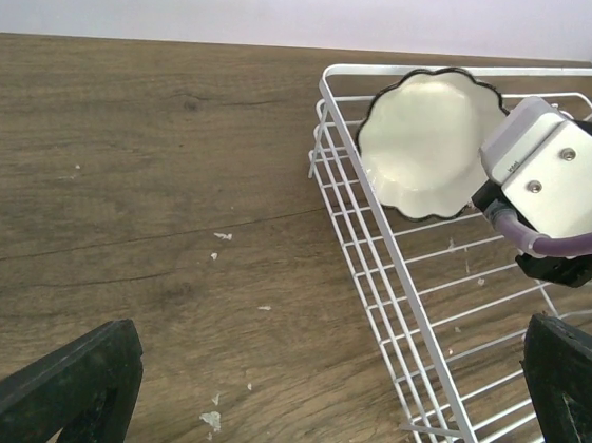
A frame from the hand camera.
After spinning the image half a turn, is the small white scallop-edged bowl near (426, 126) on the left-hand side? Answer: Yes
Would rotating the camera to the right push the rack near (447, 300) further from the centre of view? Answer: No
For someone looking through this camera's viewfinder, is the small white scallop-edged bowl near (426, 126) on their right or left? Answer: Right
